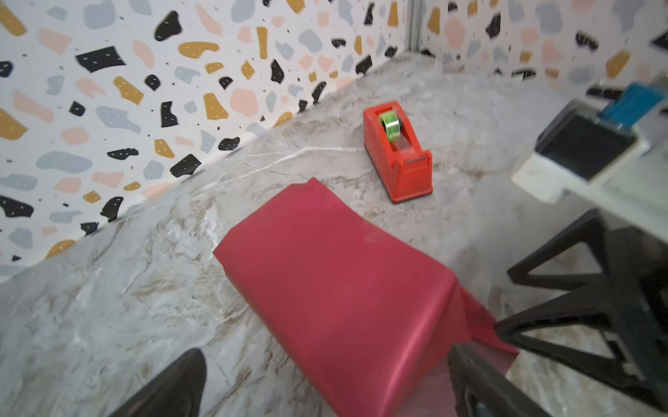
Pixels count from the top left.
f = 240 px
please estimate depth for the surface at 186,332 28.7 centimeters.
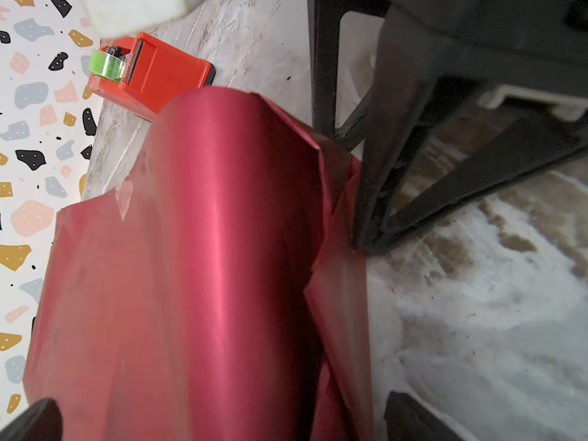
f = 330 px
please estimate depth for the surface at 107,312 13.4 centimeters.
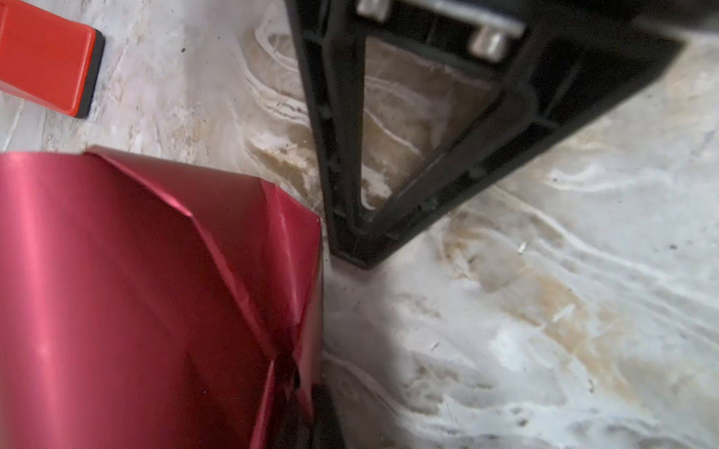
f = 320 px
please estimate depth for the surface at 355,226 9.6 centimeters.
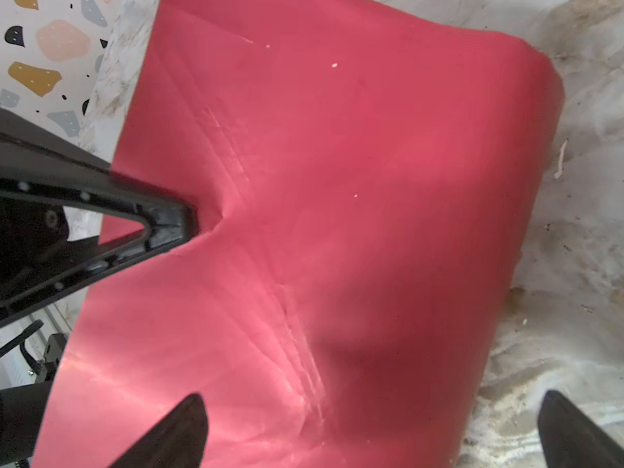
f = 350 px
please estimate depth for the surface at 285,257 13.6 centimeters.
